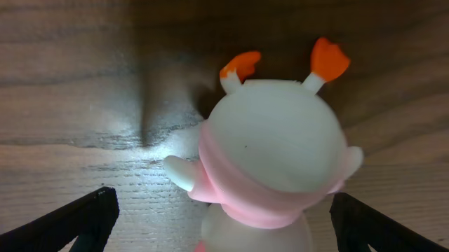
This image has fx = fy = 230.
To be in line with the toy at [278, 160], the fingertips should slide 0.019 meters right.
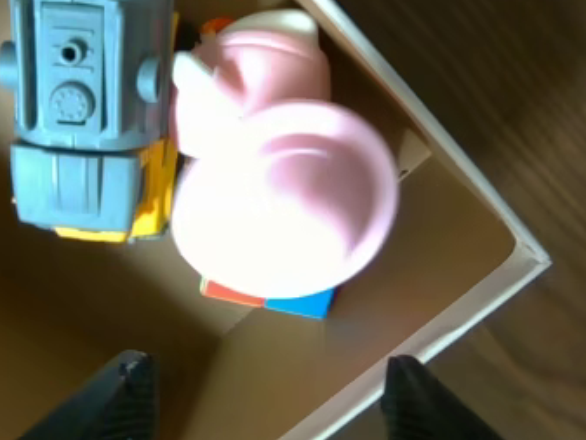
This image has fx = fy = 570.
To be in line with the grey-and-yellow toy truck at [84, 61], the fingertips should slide 0.053 meters left.
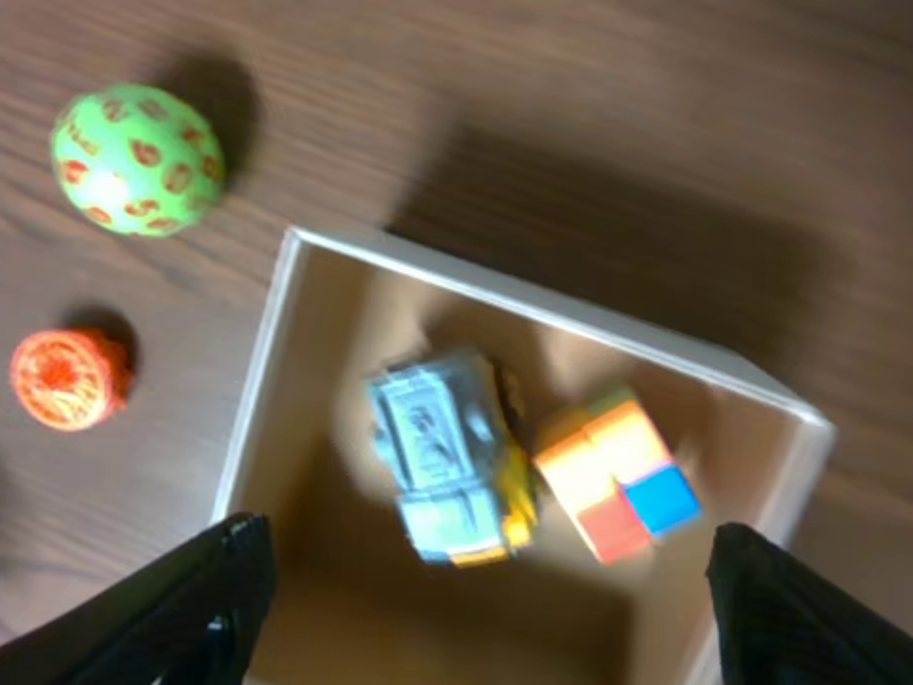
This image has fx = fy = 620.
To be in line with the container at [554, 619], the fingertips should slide 0.035 meters right.
